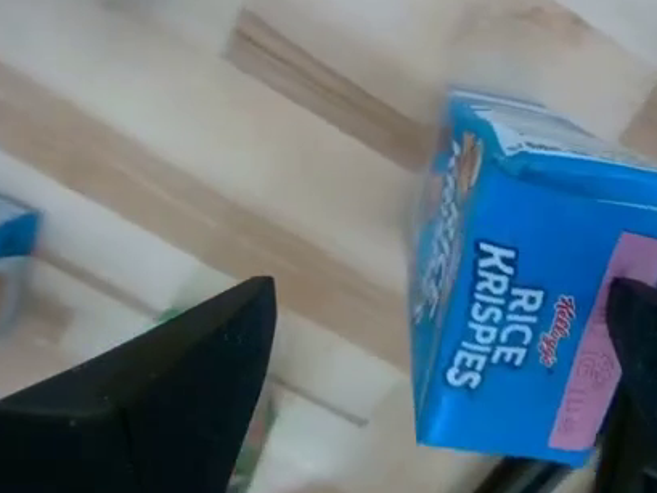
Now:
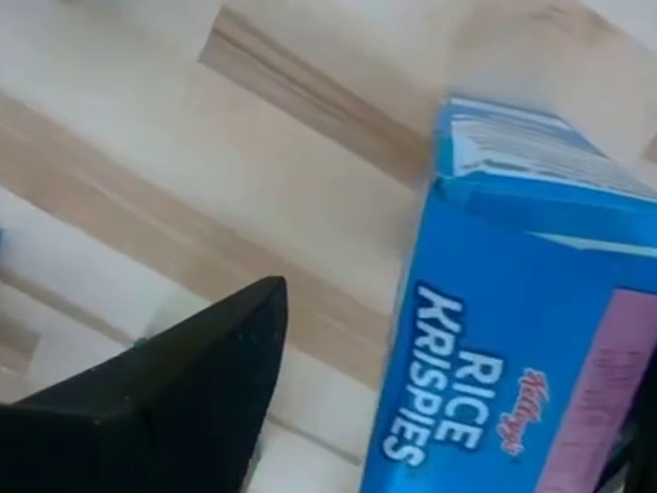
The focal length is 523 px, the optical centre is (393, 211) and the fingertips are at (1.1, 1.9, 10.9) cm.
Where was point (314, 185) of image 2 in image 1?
[323, 169]
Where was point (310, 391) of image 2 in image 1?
[322, 359]
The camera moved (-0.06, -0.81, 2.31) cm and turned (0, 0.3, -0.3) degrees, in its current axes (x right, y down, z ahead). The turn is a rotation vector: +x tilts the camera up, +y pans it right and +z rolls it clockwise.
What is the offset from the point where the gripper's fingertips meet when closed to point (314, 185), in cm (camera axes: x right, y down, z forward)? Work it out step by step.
In image 1: (323, 169)
Lens distortion: small
Corrected for the turn = (323, 169) rotated by (0, -0.3, 0.3) degrees = (320, 169)
Shift in y = 169 - 185 = -16 px
Pixels from centre = 169 - 211 = -42 px
Depth = (focal length * move down - pixels from centre * move ahead) / shift = (523 * (-0.81) - (-42) * 2.31) / (-16) = (-423.63 - (-97.02)) / (-16) = -326.61 / (-16) = 20.4 cm
Right of the camera = (x - centre x) * depth / focal length = (314 - 393) * 20.4 / 523 = -3.1 cm
Down from the camera = (y - centre y) * depth / focal length = (185 - 211) * 20.4 / 523 = -1.0 cm
Offset = (right, down, depth) - fingertips = (-3.1, -1.0, 20.4) - (1.1, 1.9, 10.9) = (-4.2, -2.9, 9.5) cm
Would closing now pinch that exact spot? no
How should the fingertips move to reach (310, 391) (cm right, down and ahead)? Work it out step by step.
In image 1: (322, 359)
Lens distortion: small
Corrected for the turn = (322, 359) rotated by (0, -0.3, 0.3) degrees = (318, 359)
Shift in y = 359 - 391 = -32 px
Pixels from centre = 359 - 211 = 148 px
Depth = (focal length * move down - pixels from centre * move ahead) / shift = (523 * (-0.81) - 148 * 2.31) / (-32) = (-423.63 - 341.88) / (-32) = -765.51 / (-32) = 23.9 cm
Right of the camera = (x - centre x) * depth / focal length = (310 - 393) * 23.9 / 523 = -3.8 cm
Down from the camera = (y - centre y) * depth / focal length = (391 - 211) * 23.9 / 523 = 8.2 cm
Offset = (right, down, depth) - fingertips = (-3.8, 8.2, 23.9) - (1.1, 1.9, 10.9) = (-4.9, 6.3, 13.0) cm
Would closing now pinch that exact spot? no
